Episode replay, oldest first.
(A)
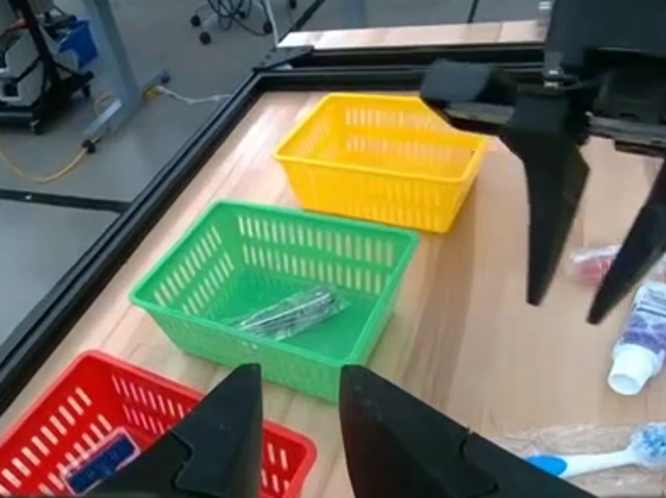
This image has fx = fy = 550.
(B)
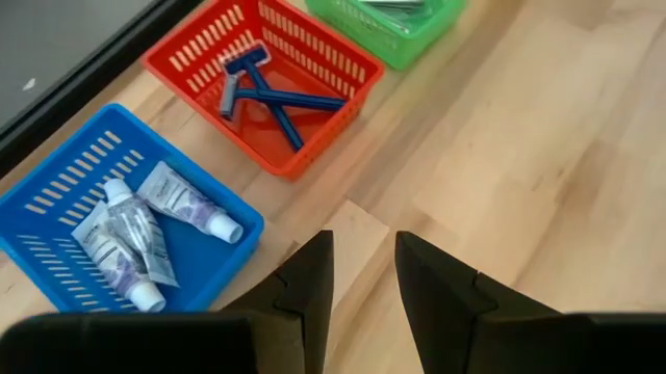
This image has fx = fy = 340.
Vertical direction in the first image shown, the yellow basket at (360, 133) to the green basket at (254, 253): down.
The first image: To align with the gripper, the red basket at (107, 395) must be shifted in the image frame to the right.
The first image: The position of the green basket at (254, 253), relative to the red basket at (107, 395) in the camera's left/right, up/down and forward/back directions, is 3.4 inches right, 3.6 inches up and 3.6 inches forward.
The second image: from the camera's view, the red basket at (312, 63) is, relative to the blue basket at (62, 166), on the right.
